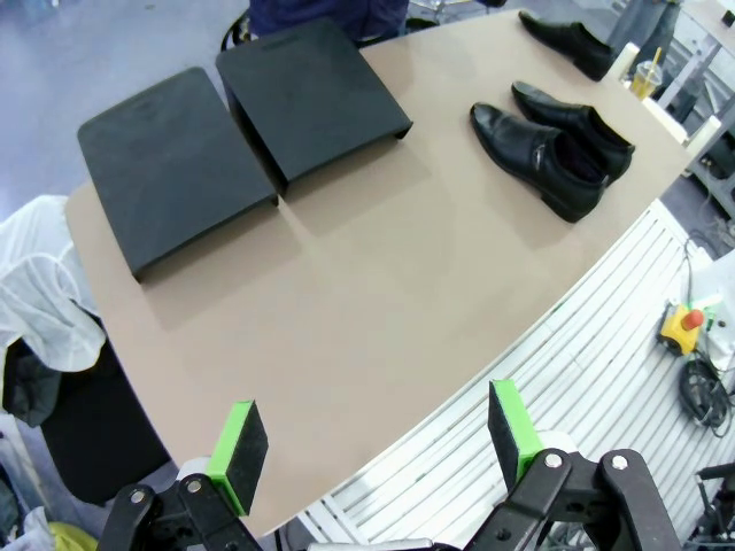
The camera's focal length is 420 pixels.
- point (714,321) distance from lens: 69 cm.
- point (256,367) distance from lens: 49 cm.
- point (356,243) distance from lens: 57 cm.
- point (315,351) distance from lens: 51 cm.
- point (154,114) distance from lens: 50 cm.
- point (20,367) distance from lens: 79 cm.
